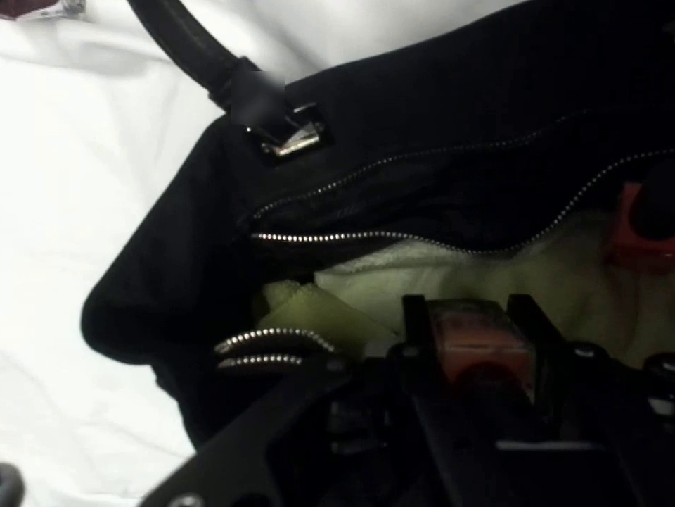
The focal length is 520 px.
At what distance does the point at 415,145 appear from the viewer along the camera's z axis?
0.181m

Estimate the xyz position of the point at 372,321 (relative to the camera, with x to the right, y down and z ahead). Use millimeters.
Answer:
(17, 32, 242)

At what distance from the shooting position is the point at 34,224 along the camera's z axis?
0.336 m

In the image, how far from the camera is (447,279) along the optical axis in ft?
0.755

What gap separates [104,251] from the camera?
330 mm

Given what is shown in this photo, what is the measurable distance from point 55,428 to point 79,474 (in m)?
0.053

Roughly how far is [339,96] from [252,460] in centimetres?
12.3

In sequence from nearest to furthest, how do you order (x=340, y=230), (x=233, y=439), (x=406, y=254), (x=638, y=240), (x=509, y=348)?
(x=233, y=439)
(x=509, y=348)
(x=638, y=240)
(x=340, y=230)
(x=406, y=254)

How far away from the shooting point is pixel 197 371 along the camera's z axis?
15.9 cm

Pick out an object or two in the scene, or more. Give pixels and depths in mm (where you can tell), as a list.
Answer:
- orange-red nail polish bottle (486, 345): 131 mm
- dark red bottle (28, 7)
- slumped black bag (458, 84): 170 mm

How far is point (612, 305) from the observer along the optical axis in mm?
199

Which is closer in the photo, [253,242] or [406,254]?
[253,242]

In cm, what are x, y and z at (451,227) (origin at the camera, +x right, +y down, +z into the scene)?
(4.5, -1.0, 20.0)

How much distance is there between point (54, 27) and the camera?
0.265 metres

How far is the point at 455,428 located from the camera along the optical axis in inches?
3.55

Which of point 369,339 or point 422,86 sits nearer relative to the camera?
point 422,86

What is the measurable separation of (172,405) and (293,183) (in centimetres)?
25.3
